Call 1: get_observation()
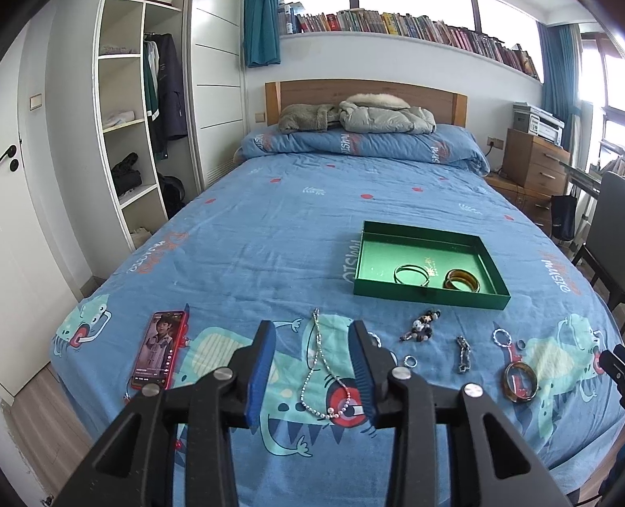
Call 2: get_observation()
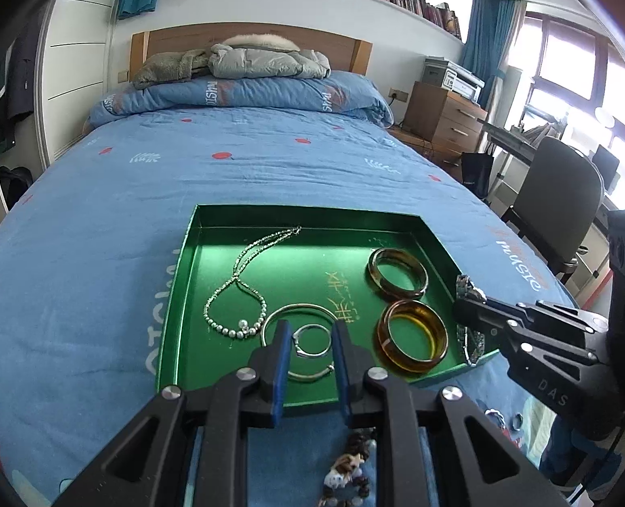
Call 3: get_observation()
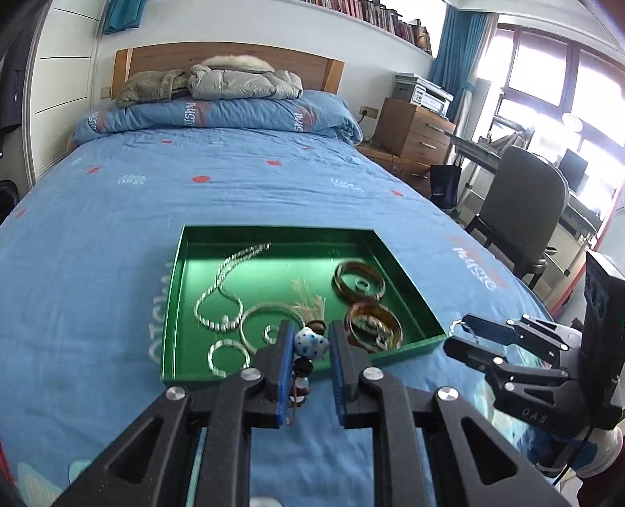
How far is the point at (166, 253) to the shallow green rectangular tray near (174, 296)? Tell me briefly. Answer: Looks like 10 centimeters.
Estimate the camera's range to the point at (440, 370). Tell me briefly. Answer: The point at (440, 370) sits about 25 centimeters away.
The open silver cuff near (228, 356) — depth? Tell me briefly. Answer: About 21 centimeters.
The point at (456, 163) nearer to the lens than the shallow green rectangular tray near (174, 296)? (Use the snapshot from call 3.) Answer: no
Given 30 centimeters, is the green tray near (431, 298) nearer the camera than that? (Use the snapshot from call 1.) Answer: no
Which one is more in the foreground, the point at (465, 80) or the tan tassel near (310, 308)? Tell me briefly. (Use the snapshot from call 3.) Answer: The closer one is the tan tassel near (310, 308).
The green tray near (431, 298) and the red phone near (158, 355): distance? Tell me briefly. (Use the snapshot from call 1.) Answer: About 46 centimeters.
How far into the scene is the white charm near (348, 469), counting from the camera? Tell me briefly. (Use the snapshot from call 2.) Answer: The camera is 12 centimeters from the white charm near (348, 469).
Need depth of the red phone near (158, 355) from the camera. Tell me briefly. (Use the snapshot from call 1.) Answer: Approximately 32 centimeters.
